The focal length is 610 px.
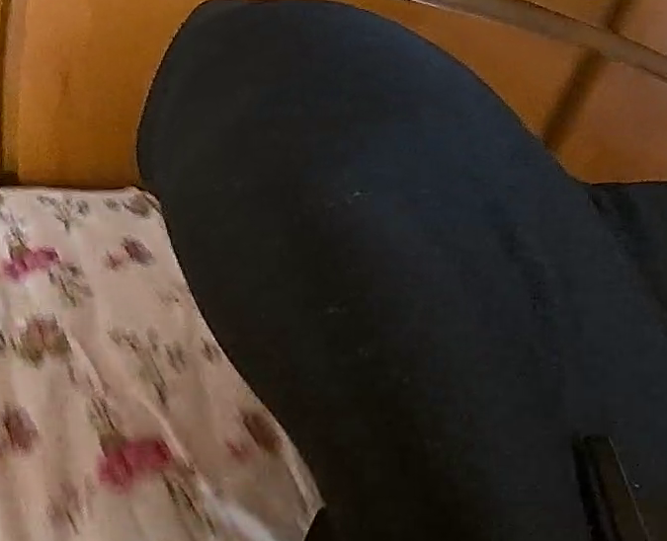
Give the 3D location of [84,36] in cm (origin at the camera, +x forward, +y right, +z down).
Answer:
(31.0, -15.1, -13.0)

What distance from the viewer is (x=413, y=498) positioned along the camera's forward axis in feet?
0.290

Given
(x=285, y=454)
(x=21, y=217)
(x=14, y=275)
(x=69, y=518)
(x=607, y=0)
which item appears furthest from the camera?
(x=607, y=0)

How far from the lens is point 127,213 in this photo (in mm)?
337

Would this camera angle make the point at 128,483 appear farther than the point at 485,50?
No

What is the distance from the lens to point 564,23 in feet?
1.219

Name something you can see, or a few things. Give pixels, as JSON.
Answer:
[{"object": "black pants", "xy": [429, 349]}]

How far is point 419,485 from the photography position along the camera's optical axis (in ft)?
0.292

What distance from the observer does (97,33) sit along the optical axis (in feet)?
1.020

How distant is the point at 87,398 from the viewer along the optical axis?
0.238 metres

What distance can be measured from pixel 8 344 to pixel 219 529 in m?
0.127

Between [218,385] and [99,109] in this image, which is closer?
[218,385]

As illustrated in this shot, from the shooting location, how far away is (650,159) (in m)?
0.477

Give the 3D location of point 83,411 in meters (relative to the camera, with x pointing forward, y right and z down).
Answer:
(0.232, -0.107, 0.056)

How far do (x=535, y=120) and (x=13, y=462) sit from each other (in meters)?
0.398

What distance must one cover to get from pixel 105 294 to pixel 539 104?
32.1 cm

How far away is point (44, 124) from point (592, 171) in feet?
1.382

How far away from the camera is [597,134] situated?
44.5 cm
